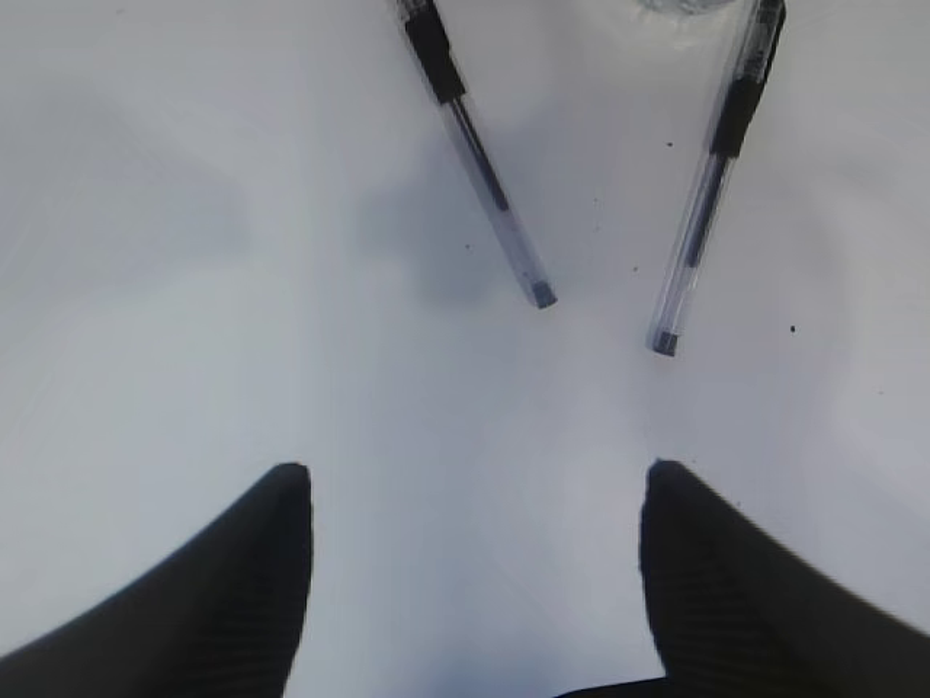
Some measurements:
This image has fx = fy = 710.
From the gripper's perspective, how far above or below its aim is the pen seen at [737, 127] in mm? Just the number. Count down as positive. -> -44
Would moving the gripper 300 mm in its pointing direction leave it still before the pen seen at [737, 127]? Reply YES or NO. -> NO
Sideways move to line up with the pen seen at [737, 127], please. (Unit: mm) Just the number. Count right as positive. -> +104
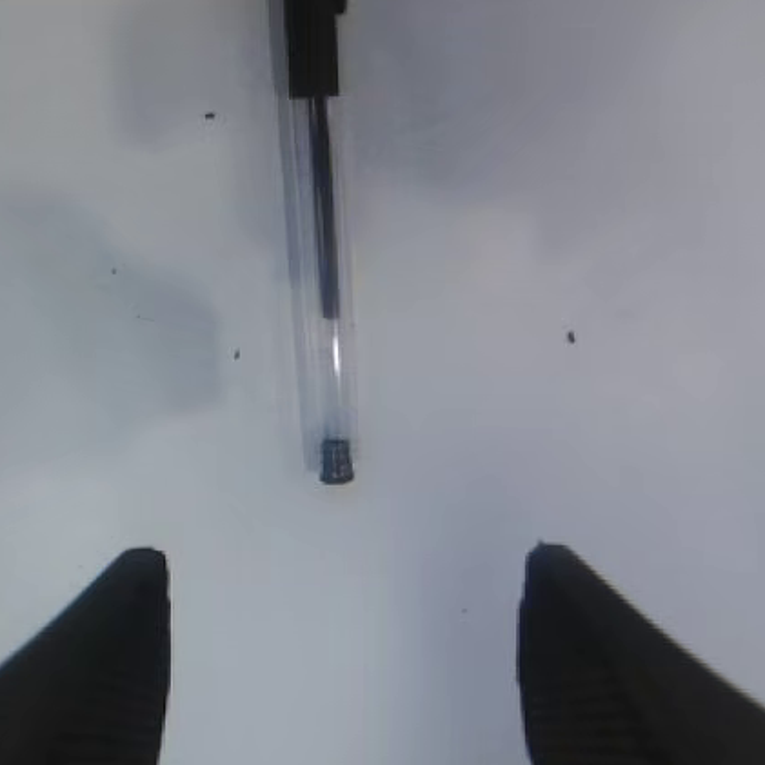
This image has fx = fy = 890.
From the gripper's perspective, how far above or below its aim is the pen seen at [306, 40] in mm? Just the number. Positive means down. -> -71
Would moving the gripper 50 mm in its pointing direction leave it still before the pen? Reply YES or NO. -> YES
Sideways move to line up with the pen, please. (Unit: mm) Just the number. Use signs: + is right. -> -8
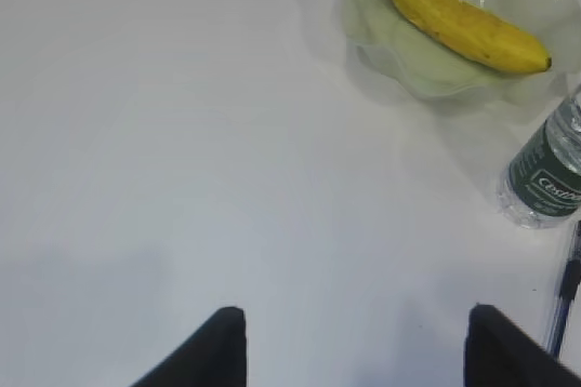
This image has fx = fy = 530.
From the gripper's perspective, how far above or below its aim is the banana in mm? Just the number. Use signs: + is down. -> -48
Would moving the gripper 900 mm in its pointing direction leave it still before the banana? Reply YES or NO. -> NO
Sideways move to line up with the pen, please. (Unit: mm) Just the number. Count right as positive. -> +173
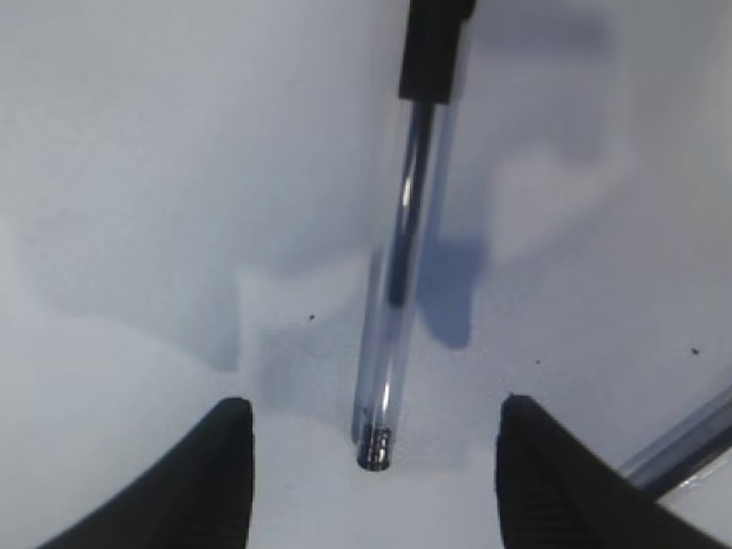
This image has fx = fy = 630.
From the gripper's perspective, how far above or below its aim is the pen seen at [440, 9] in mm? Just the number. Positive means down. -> -77
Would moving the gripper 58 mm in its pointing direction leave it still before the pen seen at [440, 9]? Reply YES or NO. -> NO
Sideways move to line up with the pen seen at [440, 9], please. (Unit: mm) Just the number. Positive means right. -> +12
